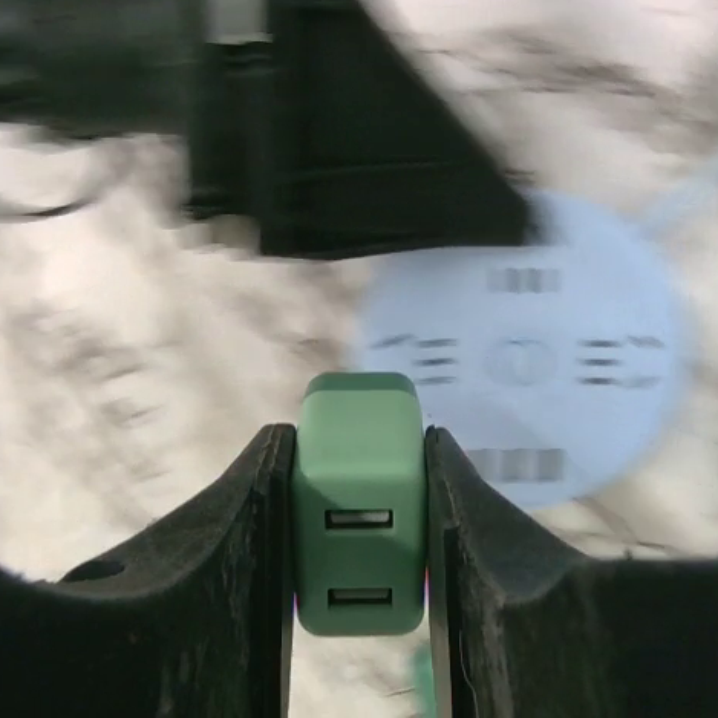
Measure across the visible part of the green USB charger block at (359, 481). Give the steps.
Real size ≈ 5.1 cm
Edge pixels: (359, 372), (359, 634)
Size in pixels = 634 - 372 = 262 px
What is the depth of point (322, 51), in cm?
15.6
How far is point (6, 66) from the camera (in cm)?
15.4
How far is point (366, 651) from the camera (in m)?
0.290
